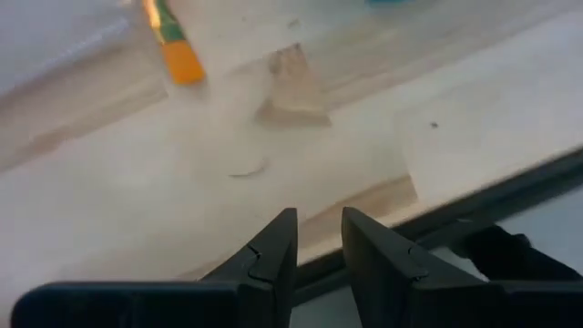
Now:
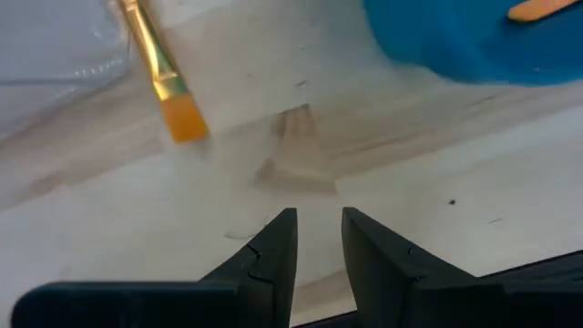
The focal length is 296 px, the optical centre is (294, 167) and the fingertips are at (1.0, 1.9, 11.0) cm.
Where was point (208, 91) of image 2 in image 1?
[205, 36]
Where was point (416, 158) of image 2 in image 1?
[400, 86]
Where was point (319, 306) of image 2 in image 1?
[320, 242]
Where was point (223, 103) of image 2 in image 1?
[219, 47]
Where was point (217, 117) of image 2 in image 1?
[213, 60]
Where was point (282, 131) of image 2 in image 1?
[277, 70]
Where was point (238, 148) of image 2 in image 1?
[235, 89]
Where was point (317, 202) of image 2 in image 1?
[312, 136]
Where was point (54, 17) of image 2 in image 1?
out of view
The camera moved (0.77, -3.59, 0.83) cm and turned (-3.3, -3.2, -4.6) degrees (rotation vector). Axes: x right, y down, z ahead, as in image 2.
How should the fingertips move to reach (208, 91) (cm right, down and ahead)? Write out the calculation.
In image 1: (205, 36)
Lens distortion: small
Corrected for the turn = (205, 36) rotated by (3.3, 3.2, 4.6) degrees = (232, 11)
Shift in y = 11 - 91 = -80 px
Pixels from centre = 11 - 167 = -156 px
Depth = (focal length * move down - pixels from centre * move ahead) / shift = (296 * (-3.59) - (-156) * 0.83) / (-80) = (-1062.64 - (-129.48)) / (-80) = -933.16 / (-80) = 11.7 cm
Right of the camera = (x - centre x) * depth / focal length = (208 - 294) * 11.7 / 296 = -3.4 cm
Down from the camera = (y - centre y) * depth / focal length = (91 - 167) * 11.7 / 296 = -3.0 cm
From the fingertips = (right, down, depth) - fingertips = (-3.4, -3.0, 11.7) - (1.0, 1.9, 11.0) = (-4.4, -4.9, 0.7) cm
Would the fingertips close on that exact spot? no
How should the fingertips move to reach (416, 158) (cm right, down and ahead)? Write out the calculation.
In image 1: (400, 86)
Lens distortion: small
Corrected for the turn = (400, 86) rotated by (3.3, 3.2, 4.6) degrees = (428, 75)
Shift in y = 75 - 158 = -83 px
Pixels from centre = 75 - 167 = -92 px
Depth = (focal length * move down - pixels from centre * move ahead) / shift = (296 * (-3.59) - (-92) * 0.83) / (-83) = (-1062.64 - (-76.36)) / (-83) = -986.28 / (-83) = 11.9 cm
Right of the camera = (x - centre x) * depth / focal length = (416 - 294) * 11.9 / 296 = 4.9 cm
Down from the camera = (y - centre y) * depth / focal length = (158 - 167) * 11.9 / 296 = -0.4 cm
From the fingertips = (right, down, depth) - fingertips = (4.9, -0.4, 11.9) - (1.0, 1.9, 11.0) = (3.9, -2.3, 0.9) cm
Would the fingertips close on that exact spot? no
